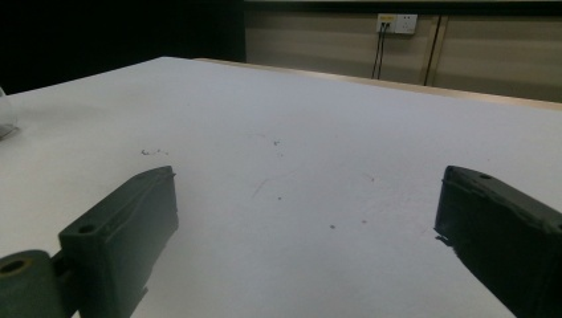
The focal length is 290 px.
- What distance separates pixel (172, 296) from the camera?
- 15.3 centimeters
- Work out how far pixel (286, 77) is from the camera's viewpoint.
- 48.5 centimeters
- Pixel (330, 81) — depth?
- 45.6 centimeters
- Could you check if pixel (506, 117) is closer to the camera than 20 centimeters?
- No
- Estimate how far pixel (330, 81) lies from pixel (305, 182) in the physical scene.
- 26.9 centimeters
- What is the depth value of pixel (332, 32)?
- 147.6 centimeters
